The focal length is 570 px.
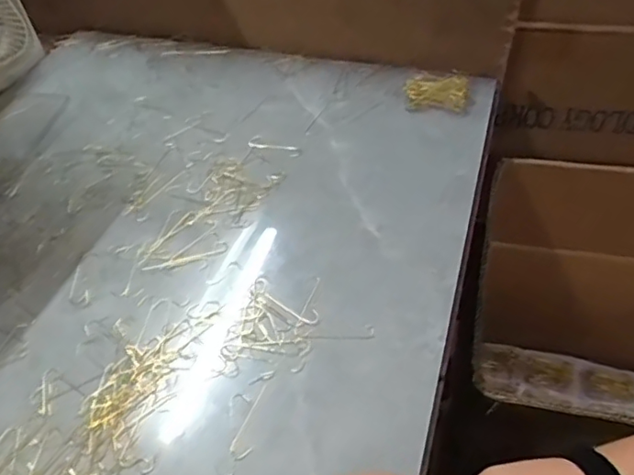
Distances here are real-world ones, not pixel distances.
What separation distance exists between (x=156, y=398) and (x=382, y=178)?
301mm

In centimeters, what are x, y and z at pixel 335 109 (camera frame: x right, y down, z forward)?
(2.2, -15.4, 68.7)

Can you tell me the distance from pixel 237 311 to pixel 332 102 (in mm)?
327

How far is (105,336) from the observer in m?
0.482

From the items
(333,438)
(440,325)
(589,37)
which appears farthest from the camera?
(589,37)

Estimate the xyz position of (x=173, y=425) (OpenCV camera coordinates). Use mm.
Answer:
(-105, 138, 424)

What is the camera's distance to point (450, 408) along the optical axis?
1.737ft

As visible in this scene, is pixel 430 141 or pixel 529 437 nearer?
pixel 529 437

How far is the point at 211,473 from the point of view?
400mm

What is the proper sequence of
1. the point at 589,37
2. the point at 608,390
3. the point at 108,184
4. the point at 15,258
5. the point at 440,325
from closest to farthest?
the point at 440,325
the point at 15,258
the point at 108,184
the point at 589,37
the point at 608,390

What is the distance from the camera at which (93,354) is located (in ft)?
1.549

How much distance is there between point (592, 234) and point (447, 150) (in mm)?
297

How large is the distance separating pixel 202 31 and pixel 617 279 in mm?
702

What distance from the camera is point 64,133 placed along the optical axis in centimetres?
68.7

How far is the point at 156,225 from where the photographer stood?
0.569m

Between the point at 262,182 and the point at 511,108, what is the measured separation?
1.256 ft

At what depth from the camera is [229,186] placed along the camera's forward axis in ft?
1.982

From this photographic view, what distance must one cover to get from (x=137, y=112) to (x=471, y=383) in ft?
1.637

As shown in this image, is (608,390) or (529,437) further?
(608,390)

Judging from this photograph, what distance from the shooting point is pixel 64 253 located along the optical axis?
0.552 metres

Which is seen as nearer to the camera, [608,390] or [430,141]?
[430,141]

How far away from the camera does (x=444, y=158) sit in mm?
598

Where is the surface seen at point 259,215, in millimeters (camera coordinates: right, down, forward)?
(-57, -22, 566)
